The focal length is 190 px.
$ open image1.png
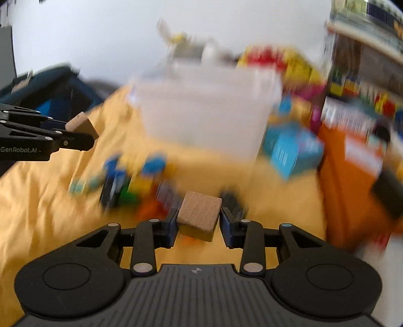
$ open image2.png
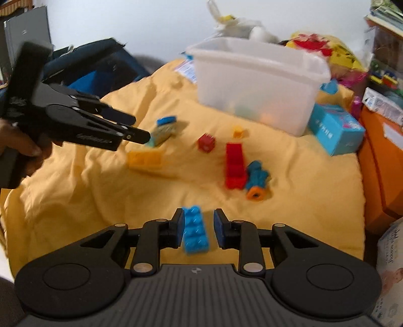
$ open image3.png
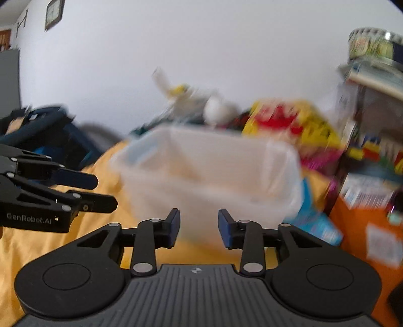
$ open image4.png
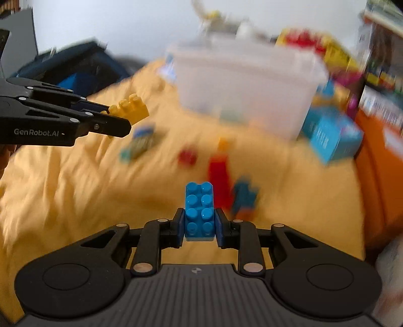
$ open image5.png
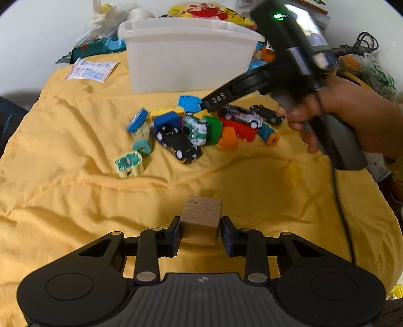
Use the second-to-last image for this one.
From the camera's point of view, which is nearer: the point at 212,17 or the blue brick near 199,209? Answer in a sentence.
Between the point at 212,17 and the blue brick near 199,209, the lens is nearest to the blue brick near 199,209.

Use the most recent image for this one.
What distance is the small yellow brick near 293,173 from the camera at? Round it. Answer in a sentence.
The camera is separated from the small yellow brick near 293,173 by 0.21 m.

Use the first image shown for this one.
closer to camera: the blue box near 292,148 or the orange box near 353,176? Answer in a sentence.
Of the blue box near 292,148 and the orange box near 353,176, the camera is closer to the orange box.

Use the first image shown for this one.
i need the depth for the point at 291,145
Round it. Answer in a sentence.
The distance from the camera to the point at 291,145 is 0.30 m.

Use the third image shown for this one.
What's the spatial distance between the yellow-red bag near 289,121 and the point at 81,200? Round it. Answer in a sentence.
A string stretched from the yellow-red bag near 289,121 to the point at 81,200 would measure 0.41 m.

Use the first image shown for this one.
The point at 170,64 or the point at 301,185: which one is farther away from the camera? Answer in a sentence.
Checking the point at 170,64 against the point at 301,185, the farther from the camera turns out to be the point at 170,64.

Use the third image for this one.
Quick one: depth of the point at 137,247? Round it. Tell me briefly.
The depth of the point at 137,247 is 0.07 m.

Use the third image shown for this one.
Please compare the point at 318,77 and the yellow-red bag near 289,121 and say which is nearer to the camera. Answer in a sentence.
Comparing the point at 318,77 and the yellow-red bag near 289,121, the smaller distance from the camera belongs to the yellow-red bag near 289,121.

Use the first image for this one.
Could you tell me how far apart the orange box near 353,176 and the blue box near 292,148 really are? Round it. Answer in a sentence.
The orange box near 353,176 and the blue box near 292,148 are 0.12 m apart.

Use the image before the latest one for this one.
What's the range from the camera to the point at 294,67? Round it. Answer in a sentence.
The z-distance from the camera to the point at 294,67 is 0.33 m.

